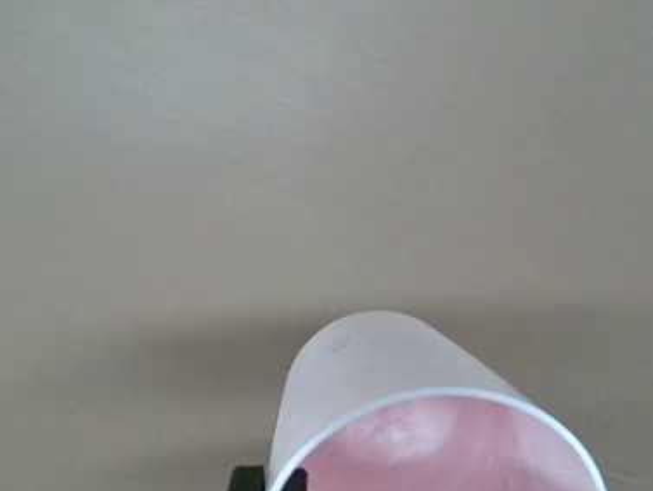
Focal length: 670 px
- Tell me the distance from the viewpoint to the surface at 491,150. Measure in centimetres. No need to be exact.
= 28
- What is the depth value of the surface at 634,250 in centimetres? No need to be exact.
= 29
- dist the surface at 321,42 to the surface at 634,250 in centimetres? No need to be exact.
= 16
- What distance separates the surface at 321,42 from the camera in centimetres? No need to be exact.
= 27
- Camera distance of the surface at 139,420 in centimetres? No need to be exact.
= 28
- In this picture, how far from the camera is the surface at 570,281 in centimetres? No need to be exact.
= 29
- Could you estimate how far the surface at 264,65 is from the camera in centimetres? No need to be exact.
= 27
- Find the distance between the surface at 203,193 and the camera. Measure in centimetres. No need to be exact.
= 27
